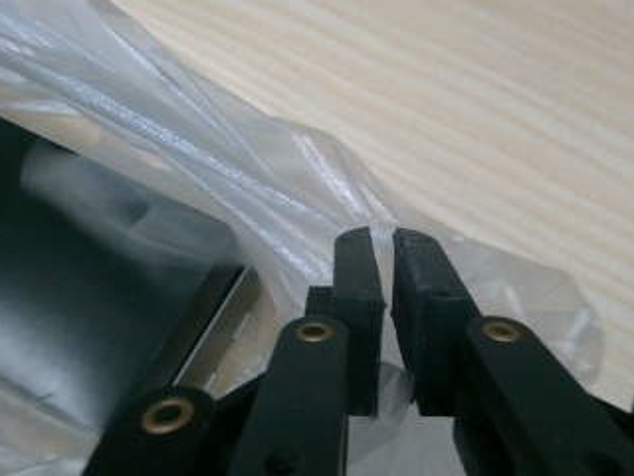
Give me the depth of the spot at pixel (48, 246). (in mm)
146 mm
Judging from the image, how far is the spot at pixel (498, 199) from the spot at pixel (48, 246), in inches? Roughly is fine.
6 in
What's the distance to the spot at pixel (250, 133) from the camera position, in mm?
177 mm
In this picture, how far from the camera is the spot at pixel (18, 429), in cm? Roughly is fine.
14 cm
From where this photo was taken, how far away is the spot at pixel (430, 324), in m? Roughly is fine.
0.07 m
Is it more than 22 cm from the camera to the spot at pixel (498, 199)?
no
